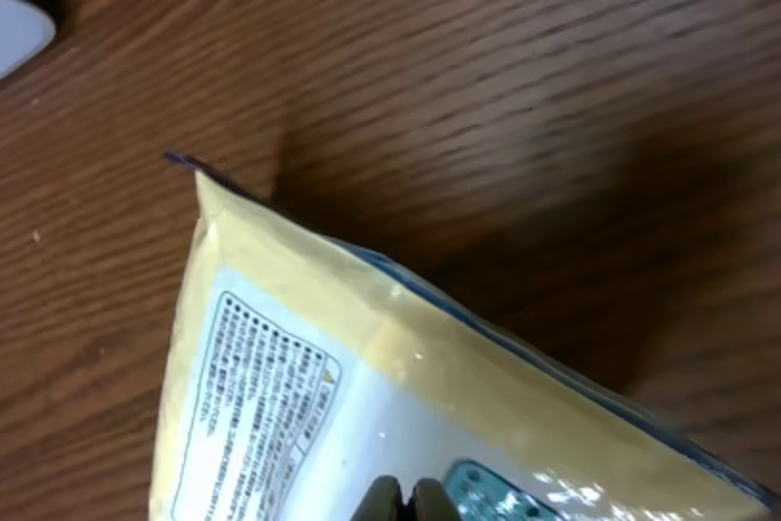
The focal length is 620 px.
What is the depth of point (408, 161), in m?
0.170
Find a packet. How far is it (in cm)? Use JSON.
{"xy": [343, 382], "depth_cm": 14.1}
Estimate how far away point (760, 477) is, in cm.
16.0
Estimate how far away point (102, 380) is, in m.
0.230
